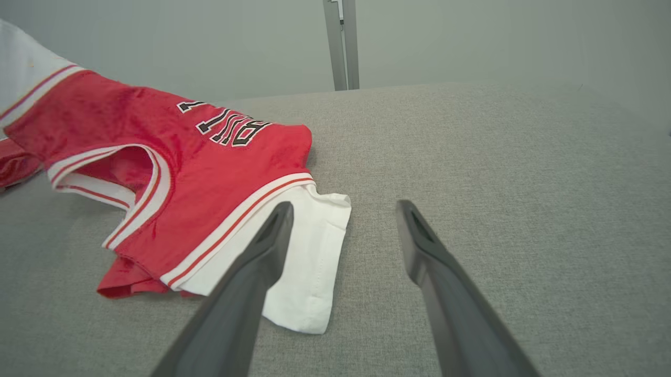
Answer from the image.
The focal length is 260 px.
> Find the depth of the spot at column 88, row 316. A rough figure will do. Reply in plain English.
The distance from the camera to the spot at column 88, row 316 is 22 cm.
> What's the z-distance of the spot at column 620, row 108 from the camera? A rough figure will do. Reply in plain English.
The spot at column 620, row 108 sits 34 cm from the camera.
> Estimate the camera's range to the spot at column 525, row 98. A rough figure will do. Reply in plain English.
In this image, the depth of the spot at column 525, row 98 is roughly 38 cm.
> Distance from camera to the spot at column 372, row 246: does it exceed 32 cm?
no
